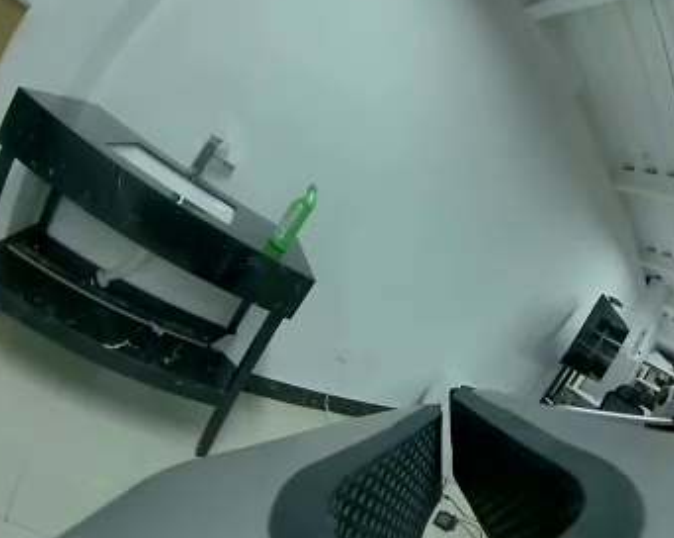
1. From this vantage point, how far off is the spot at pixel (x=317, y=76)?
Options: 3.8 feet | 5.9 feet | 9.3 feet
3.8 feet
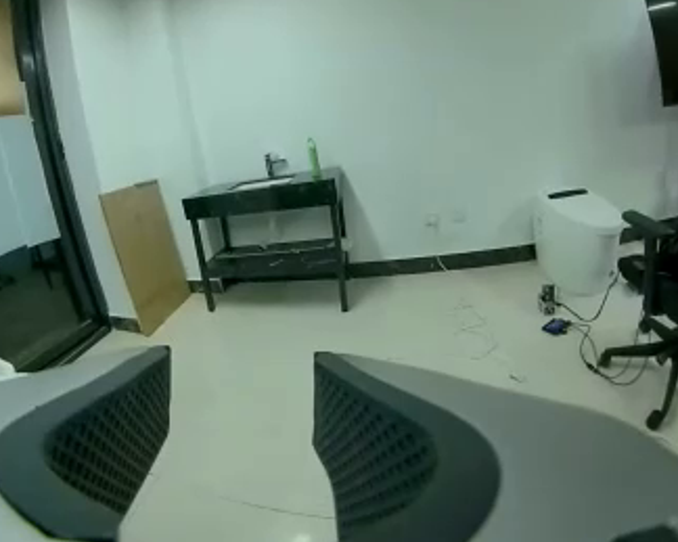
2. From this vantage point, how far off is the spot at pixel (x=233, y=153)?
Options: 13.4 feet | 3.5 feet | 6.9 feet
6.9 feet
